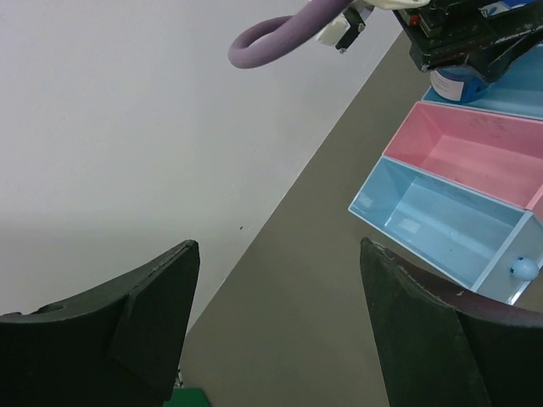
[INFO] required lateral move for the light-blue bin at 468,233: Right
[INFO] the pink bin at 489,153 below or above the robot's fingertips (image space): Above
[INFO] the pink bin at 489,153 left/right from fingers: Right by 23.3 centimetres
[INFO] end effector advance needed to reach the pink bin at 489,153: 19.7 centimetres
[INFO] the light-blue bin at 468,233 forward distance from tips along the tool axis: 11.8 centimetres
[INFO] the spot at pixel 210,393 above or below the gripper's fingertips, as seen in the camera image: Below
